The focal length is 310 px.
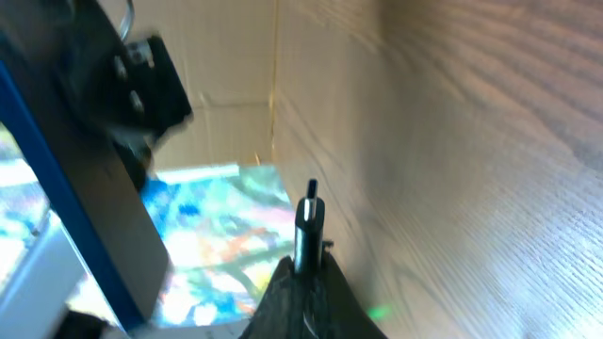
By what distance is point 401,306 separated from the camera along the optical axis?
362mm

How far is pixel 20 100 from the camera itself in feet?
0.376

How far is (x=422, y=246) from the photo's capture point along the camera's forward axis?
0.313m

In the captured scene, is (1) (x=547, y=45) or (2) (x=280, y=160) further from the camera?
(2) (x=280, y=160)

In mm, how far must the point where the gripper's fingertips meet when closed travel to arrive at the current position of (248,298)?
1398

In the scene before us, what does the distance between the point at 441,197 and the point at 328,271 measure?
0.777 feet

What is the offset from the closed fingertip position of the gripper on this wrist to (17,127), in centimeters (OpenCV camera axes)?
(-10.7, -5.0, 2.1)

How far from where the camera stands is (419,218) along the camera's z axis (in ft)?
1.027

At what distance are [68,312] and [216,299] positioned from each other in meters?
1.001

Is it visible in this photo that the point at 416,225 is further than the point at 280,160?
No

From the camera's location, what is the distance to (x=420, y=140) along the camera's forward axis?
29.8cm

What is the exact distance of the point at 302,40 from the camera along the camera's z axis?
1.872 feet

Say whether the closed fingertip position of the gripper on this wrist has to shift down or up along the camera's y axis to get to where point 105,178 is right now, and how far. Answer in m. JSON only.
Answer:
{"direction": "up", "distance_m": 0.029}

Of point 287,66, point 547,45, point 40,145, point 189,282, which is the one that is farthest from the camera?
point 189,282

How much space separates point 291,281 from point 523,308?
0.731 ft

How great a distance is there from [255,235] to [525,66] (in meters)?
1.054

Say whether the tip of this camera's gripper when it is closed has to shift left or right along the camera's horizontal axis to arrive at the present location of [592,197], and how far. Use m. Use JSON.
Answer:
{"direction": "right", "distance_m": 0.164}

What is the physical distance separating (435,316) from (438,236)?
86mm

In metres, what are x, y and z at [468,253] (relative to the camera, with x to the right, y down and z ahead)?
(0.144, 0.073, 0.257)

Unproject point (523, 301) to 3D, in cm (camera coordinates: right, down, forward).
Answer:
(15.9, 9.5, 21.5)

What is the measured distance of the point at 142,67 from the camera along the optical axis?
20.1 centimetres

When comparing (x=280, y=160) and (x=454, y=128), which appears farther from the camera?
(x=280, y=160)

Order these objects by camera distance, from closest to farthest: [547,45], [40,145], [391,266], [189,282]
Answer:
[40,145] < [547,45] < [391,266] < [189,282]

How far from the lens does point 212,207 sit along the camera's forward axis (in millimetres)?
1012

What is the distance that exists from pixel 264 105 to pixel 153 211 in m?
0.482

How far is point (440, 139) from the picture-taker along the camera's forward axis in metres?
0.273

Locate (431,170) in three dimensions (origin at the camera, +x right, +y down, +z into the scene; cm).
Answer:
(12.5, 0.3, 28.8)
